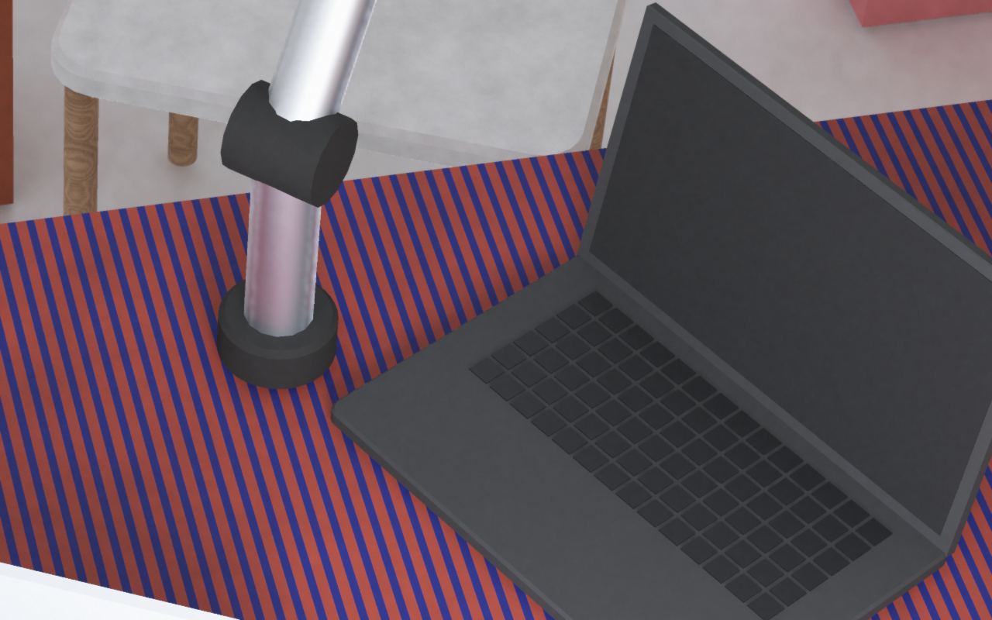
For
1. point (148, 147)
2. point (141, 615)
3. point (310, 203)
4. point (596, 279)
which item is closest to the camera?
point (141, 615)

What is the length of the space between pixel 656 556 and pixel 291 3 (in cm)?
94.7

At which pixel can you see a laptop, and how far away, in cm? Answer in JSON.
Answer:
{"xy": [711, 375], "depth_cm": 245.2}

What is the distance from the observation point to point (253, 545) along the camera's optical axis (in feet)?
7.67

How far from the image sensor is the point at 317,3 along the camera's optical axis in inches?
89.83

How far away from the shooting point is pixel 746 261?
2.40m

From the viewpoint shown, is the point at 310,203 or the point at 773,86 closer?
the point at 310,203

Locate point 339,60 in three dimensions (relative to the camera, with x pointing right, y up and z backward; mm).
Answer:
(-93, 148, -2291)

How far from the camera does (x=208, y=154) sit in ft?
12.12

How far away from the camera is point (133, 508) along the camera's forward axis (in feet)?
7.71

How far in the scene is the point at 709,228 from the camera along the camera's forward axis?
7.937 ft

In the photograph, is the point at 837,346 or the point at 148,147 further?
the point at 148,147

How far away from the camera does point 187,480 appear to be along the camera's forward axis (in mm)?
2369

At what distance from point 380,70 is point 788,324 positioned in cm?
79.3

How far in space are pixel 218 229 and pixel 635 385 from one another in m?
0.30

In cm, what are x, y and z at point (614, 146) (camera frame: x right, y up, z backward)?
(7.5, 10.3, -245.9)

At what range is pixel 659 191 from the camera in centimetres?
244.1

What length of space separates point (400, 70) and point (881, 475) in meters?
0.85
